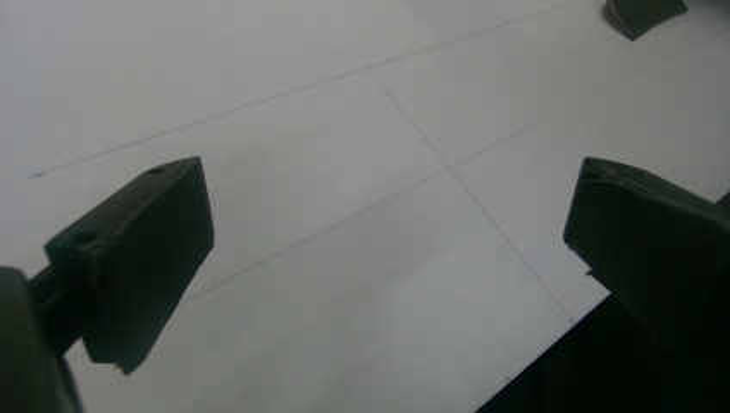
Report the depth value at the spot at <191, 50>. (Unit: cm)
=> 23.6 centimeters
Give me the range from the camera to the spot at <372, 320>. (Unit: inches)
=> 6.9 inches
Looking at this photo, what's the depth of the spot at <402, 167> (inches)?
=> 8.7 inches
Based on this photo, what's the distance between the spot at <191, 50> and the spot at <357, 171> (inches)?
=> 5.3 inches
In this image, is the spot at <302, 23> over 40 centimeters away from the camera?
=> No
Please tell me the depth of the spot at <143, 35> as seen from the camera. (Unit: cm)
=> 23.5 centimeters
